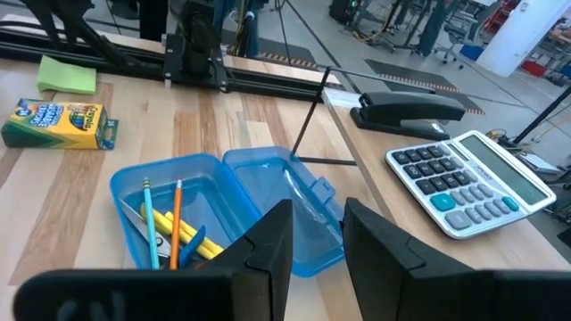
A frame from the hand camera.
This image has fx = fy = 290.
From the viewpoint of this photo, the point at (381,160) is 0.34 m away.
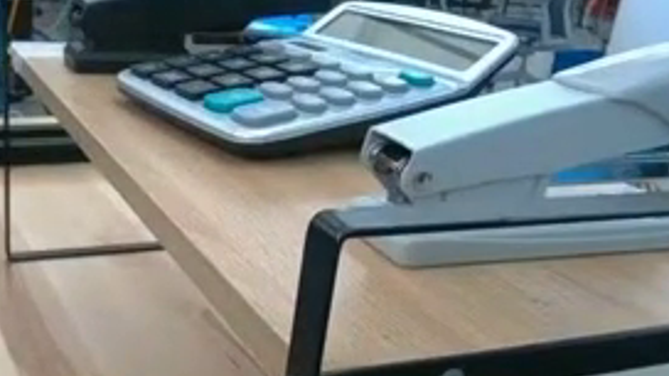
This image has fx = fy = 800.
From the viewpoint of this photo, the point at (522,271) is 0.23 m away.
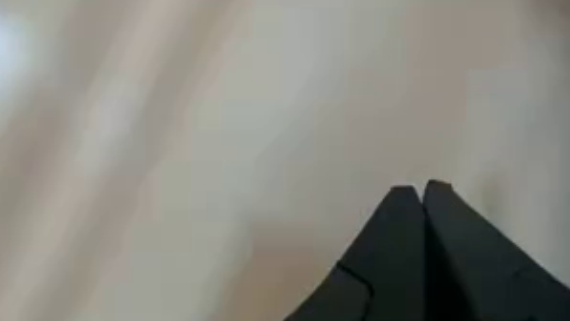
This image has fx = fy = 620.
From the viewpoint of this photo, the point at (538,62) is 0.14 m away.
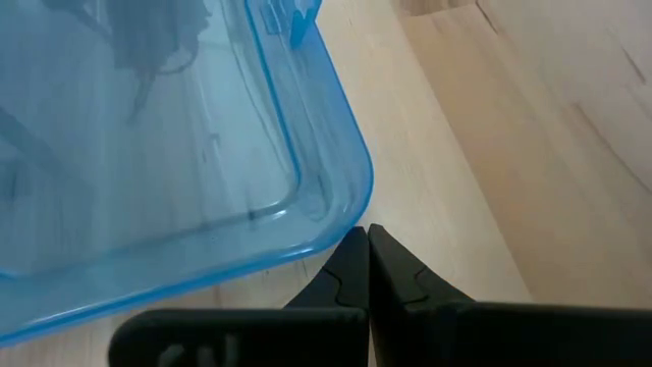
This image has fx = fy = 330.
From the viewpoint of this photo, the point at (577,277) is 0.11 m away.
